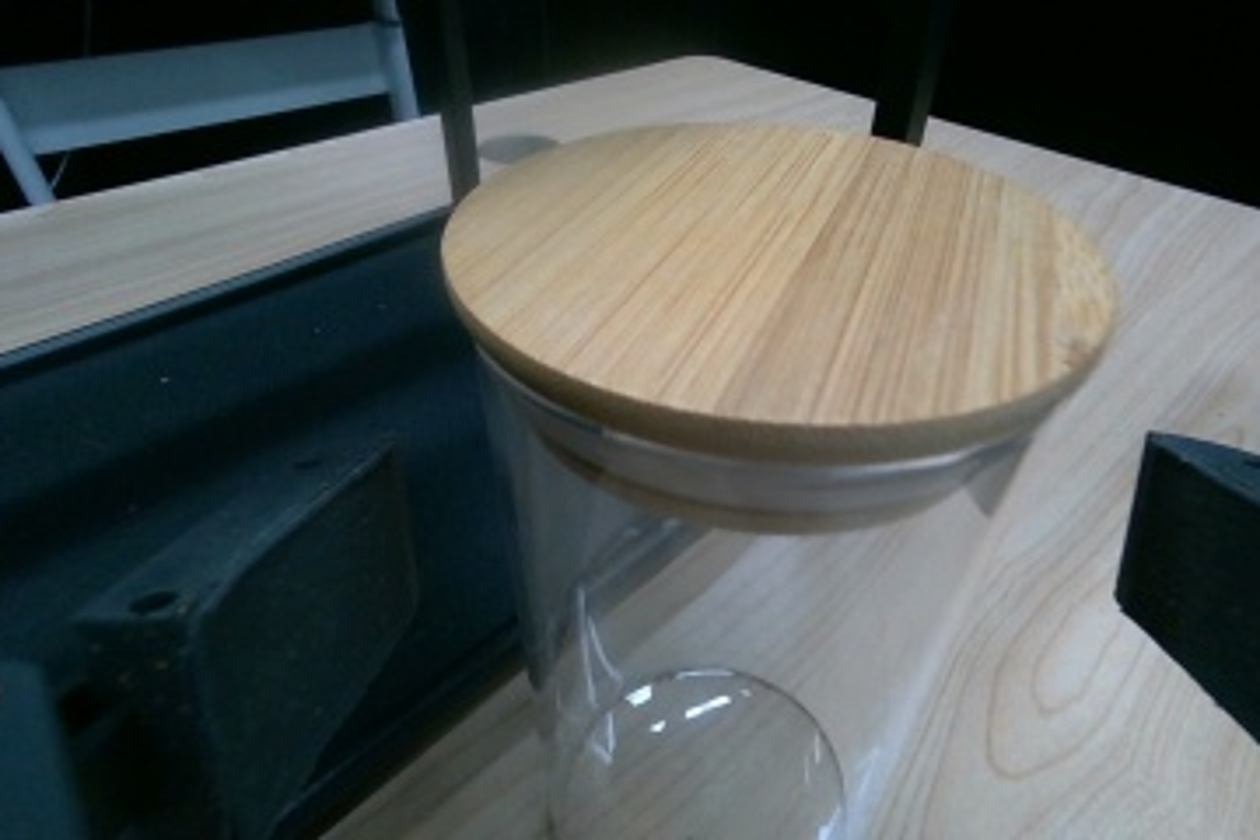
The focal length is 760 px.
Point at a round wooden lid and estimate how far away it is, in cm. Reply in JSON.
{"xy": [778, 292], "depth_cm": 7.0}
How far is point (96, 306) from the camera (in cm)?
29.6
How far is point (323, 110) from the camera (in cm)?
184.8
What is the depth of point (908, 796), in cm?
16.1
